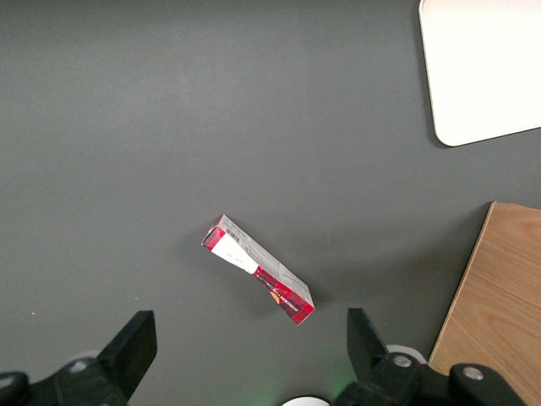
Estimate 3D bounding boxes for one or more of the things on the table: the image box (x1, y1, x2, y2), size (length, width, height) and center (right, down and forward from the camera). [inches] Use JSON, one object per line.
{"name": "red and white box", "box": [201, 214, 314, 325], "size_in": [8.3, 1.9, 3.9], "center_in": [-0.7, 4.2, 22.3]}

